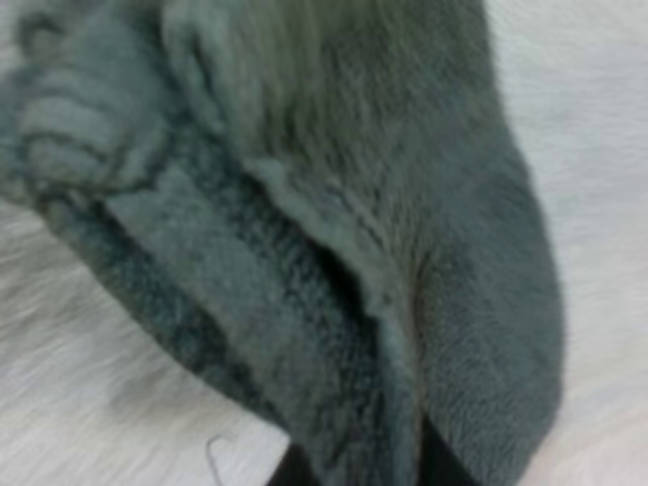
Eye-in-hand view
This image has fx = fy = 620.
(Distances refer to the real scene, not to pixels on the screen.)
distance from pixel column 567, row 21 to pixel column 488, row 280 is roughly 9.0 cm
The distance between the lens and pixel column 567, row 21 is 18.5 cm.
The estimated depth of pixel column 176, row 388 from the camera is 17.2 cm.
